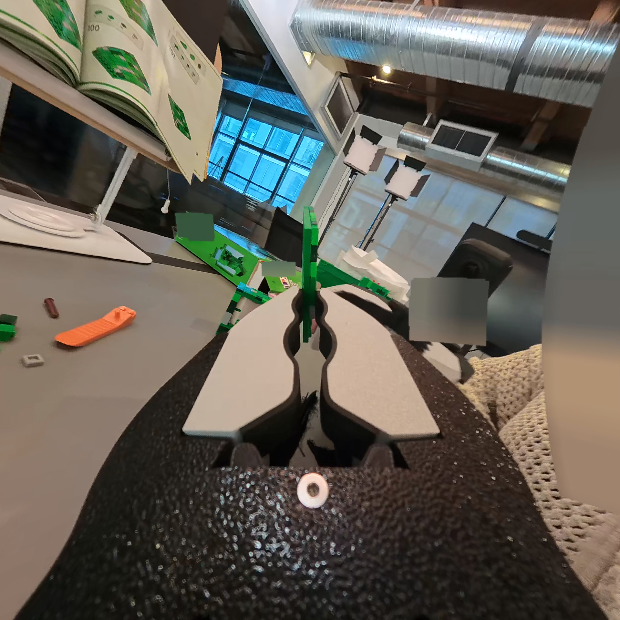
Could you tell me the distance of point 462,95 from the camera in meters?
3.108

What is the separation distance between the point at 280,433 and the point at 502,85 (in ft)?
10.398

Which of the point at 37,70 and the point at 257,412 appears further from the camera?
the point at 37,70

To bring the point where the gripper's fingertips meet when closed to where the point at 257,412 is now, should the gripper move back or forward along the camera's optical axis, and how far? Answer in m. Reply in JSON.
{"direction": "back", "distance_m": 0.076}

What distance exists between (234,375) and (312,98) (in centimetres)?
426.2

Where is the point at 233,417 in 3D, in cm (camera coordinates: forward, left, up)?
(6.6, 2.0, -2.7)

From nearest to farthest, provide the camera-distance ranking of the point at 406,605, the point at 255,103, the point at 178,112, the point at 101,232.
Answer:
the point at 406,605, the point at 178,112, the point at 101,232, the point at 255,103

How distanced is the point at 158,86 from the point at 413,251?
14.289 feet

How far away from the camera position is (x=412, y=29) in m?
2.122

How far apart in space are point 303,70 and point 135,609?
162.28 inches

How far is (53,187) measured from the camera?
2.853 metres

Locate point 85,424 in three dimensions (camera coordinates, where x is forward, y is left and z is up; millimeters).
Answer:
(147, 127, -65)

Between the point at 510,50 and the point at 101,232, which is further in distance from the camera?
the point at 510,50

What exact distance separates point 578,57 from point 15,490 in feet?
9.936

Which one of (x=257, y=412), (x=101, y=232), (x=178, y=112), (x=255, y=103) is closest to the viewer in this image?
(x=257, y=412)

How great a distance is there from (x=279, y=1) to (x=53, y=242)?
3506mm

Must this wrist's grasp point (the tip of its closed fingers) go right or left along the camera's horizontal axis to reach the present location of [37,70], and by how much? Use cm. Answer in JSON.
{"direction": "left", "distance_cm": 26.8}

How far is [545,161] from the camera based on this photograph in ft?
9.423

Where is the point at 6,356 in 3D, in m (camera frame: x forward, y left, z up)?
(0.160, 0.187, -0.028)

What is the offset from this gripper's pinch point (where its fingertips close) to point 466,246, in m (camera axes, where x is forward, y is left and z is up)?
(0.074, -0.131, 0.044)

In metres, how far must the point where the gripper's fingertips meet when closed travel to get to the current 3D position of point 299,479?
0.102

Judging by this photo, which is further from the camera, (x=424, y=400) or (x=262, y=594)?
(x=424, y=400)

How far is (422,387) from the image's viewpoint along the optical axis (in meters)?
0.075

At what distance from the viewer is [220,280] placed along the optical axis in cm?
53.5

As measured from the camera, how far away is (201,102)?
0.420 m

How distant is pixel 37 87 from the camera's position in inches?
10.41

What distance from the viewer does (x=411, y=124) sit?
3436mm
